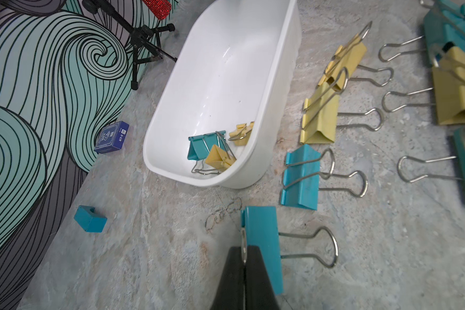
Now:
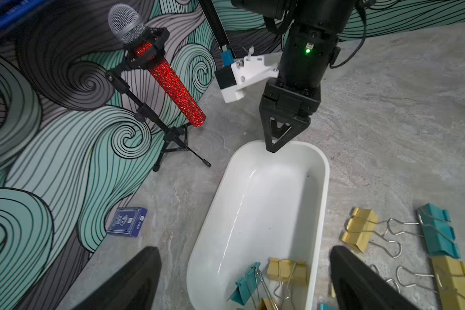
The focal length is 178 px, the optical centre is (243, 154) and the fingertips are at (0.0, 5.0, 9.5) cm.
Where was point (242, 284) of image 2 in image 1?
[196, 140]
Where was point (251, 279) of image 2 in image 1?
[210, 139]
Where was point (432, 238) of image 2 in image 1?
[436, 28]
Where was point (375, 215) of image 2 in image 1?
[364, 48]
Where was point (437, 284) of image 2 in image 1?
[434, 94]
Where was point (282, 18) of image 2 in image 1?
out of view
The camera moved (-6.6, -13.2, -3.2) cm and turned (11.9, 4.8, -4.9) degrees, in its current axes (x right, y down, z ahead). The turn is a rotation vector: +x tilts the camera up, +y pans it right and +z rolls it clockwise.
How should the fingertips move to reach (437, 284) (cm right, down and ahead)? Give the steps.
Same point in image 1: (434, 94)
Lens distortion: small, but non-square pixels can throw off triangulation
Estimated depth ~ 19.2 cm
Right of the camera ~ 21.0 cm
Down from the camera ~ 13.1 cm
Offset = (right, down, depth) - fingertips = (21.0, 13.1, 19.2) - (0.0, 5.0, 9.5) = (21.0, 8.1, 9.7) cm
Between the fingers? no
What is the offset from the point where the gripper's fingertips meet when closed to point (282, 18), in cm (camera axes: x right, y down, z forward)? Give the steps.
Same point in image 1: out of view, so can't triangulate
Estimated depth ~ 20.4 cm
Right of the camera ~ 4.5 cm
Down from the camera ~ -14.6 cm
Offset = (right, down, depth) - fingertips = (4.5, -14.6, 20.4) - (0.0, 5.0, 9.5) = (4.5, -19.6, 10.9) cm
Between the fingers? no
